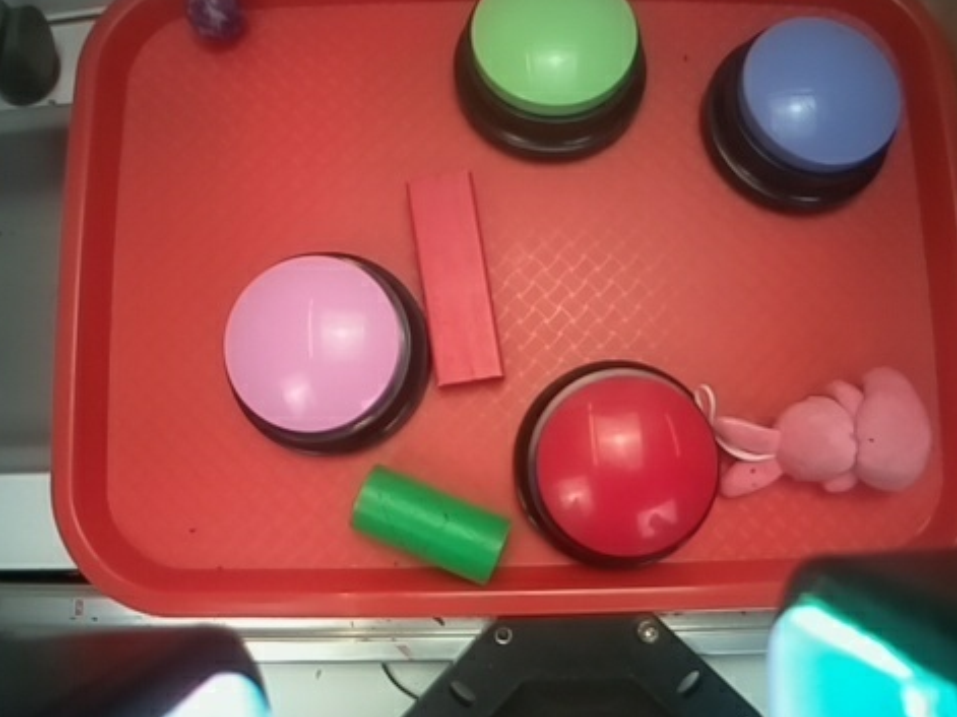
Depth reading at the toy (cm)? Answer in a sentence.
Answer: It's 27.5cm away.
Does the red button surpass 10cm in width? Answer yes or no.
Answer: No.
